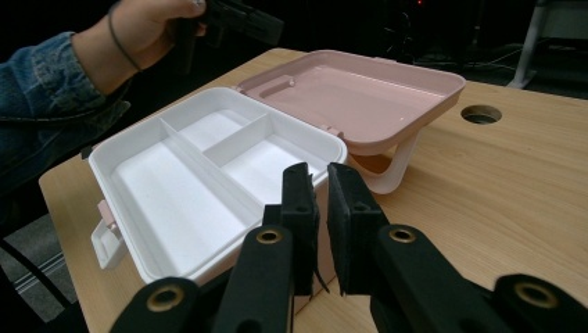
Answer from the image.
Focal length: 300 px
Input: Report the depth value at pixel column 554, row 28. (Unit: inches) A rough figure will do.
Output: 51 inches
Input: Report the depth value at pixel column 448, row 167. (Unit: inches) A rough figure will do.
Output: 14 inches
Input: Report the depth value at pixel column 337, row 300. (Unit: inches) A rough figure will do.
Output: 11 inches
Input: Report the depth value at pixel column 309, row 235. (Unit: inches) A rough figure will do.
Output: 3 inches
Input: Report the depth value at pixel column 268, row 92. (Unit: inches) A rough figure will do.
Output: 15 inches
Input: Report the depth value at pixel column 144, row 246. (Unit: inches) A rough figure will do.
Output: 8 inches
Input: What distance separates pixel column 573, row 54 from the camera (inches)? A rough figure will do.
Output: 63 inches
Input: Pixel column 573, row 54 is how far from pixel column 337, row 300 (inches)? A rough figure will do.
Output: 83 inches
